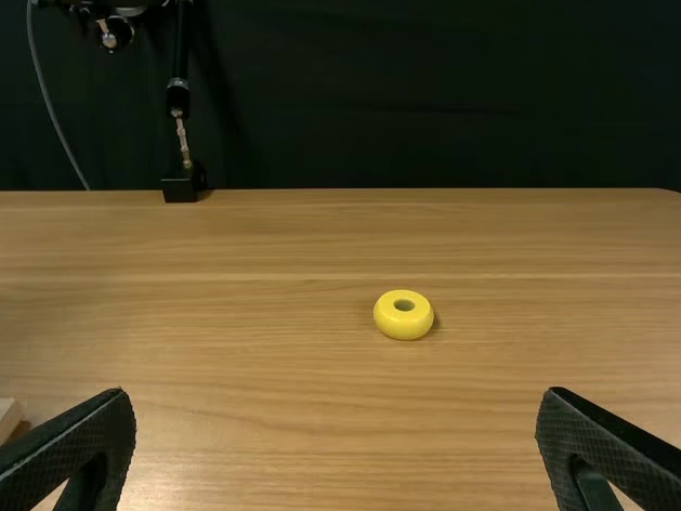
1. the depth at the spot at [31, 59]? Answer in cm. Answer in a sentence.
Seen from the camera, the spot at [31, 59] lies at a depth of 60.2 centimetres.
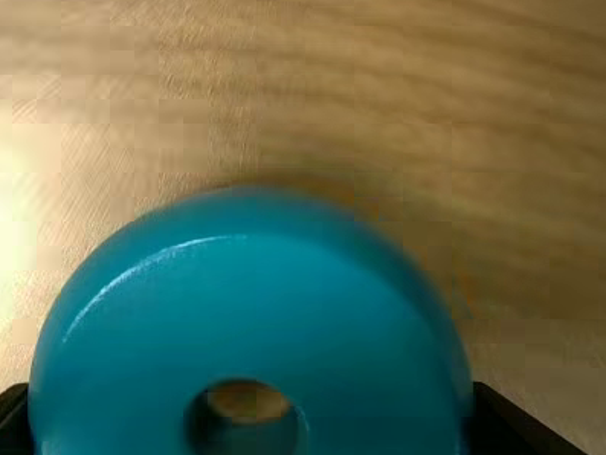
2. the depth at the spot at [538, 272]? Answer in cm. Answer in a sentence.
Seen from the camera, the spot at [538, 272] lies at a depth of 11.1 centimetres.
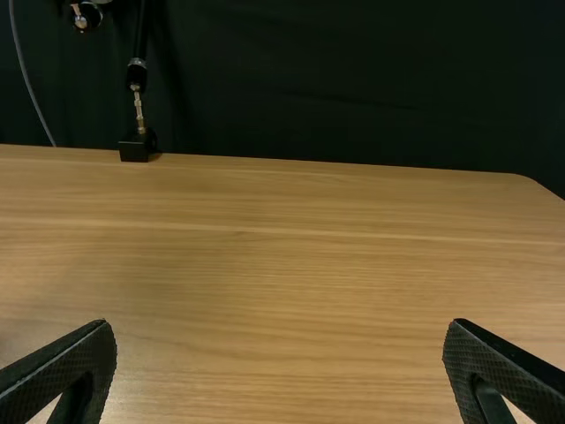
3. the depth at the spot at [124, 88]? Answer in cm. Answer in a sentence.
Seen from the camera, the spot at [124, 88] lies at a depth of 63.3 centimetres.
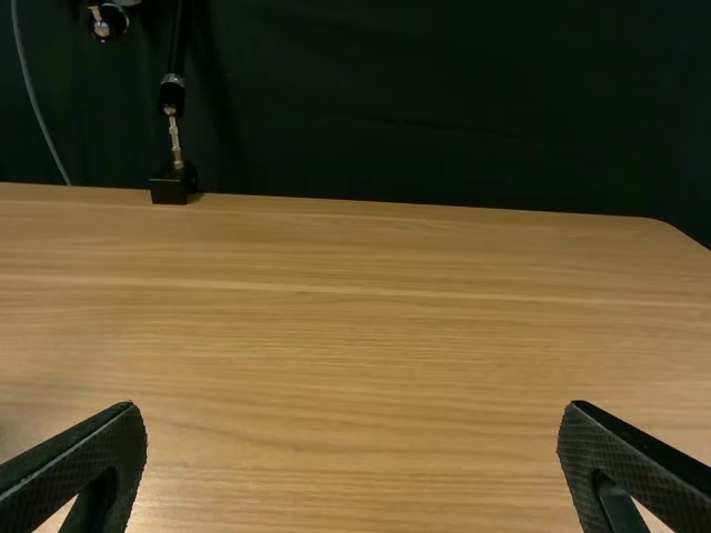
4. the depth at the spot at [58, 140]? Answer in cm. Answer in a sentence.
Seen from the camera, the spot at [58, 140] lies at a depth of 64.8 centimetres.
